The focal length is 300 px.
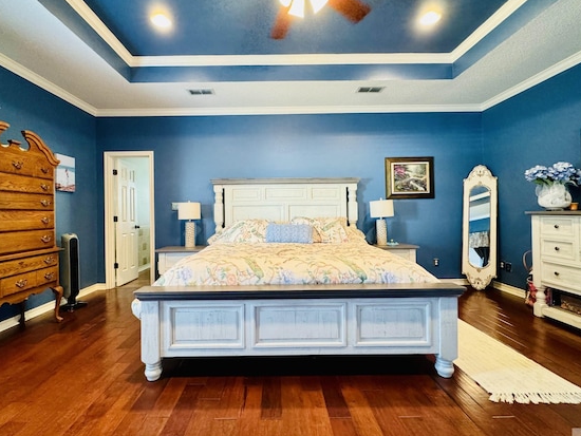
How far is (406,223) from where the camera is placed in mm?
4497

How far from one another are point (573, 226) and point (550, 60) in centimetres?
172

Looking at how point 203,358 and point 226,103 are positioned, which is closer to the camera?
point 203,358

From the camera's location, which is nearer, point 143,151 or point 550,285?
point 550,285

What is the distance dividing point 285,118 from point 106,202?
2.88m

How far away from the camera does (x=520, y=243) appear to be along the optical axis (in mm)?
3943

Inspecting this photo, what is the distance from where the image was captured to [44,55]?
2657 millimetres

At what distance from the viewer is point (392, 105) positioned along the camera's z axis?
169 inches

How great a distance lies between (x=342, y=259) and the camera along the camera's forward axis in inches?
88.3

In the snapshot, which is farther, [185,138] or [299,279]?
[185,138]

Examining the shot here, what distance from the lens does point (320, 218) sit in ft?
13.3

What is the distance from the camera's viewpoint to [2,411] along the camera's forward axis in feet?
5.25

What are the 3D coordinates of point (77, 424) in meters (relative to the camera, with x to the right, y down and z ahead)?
(-1.09, 1.06, 1.51)

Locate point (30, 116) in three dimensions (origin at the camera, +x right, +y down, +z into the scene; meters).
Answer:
(-2.79, -1.09, 3.05)

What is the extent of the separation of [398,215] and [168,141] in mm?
3520

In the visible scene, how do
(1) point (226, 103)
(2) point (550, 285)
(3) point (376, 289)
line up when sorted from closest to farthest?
(3) point (376, 289) → (2) point (550, 285) → (1) point (226, 103)

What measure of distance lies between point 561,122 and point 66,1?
4797 mm

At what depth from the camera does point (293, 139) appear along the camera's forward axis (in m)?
4.35

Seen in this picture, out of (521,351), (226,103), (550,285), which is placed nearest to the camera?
(521,351)

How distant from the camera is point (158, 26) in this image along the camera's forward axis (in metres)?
2.69

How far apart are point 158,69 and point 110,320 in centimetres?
277

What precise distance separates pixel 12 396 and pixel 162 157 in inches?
126

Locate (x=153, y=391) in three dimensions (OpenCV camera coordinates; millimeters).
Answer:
(-840, 1055, 1820)
